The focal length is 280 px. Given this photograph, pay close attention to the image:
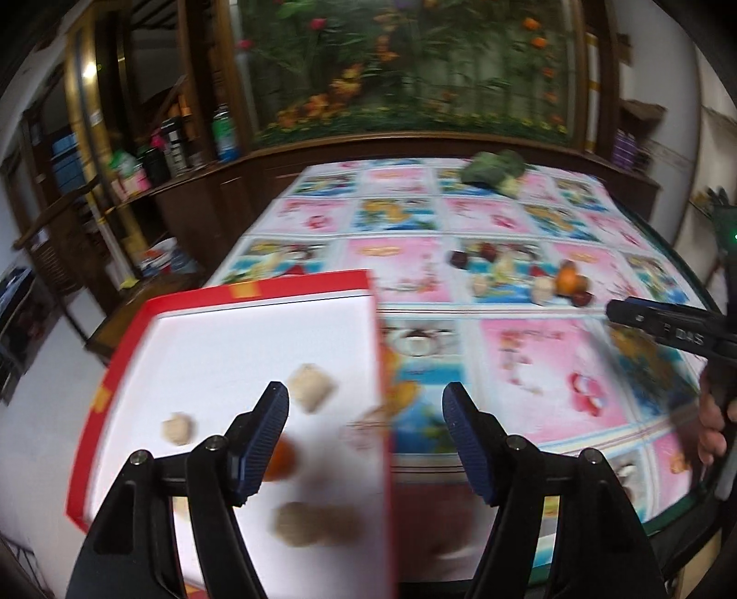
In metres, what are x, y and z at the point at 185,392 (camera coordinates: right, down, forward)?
(-0.152, 0.068, 0.198)

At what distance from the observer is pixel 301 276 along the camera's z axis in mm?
255

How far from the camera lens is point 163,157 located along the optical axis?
1141 millimetres

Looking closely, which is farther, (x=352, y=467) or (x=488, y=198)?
(x=488, y=198)

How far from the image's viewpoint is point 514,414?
176 mm

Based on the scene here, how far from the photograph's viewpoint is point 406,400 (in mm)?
198

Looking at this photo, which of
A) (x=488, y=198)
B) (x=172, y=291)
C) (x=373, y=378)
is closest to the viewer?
(x=373, y=378)

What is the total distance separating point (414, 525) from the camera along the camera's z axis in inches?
5.12

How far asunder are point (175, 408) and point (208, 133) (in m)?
1.557

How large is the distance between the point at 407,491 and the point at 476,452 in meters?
0.100

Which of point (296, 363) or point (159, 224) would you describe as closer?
point (296, 363)

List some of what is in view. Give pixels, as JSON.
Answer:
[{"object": "red tray", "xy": [376, 369]}]

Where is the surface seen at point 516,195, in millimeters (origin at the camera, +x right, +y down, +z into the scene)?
(283, -219, 450)

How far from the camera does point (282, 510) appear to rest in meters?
0.120

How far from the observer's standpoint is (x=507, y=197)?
462 millimetres

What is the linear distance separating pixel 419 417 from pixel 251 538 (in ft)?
0.457

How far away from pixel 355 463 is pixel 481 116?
1.508 m

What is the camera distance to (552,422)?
16.4 centimetres
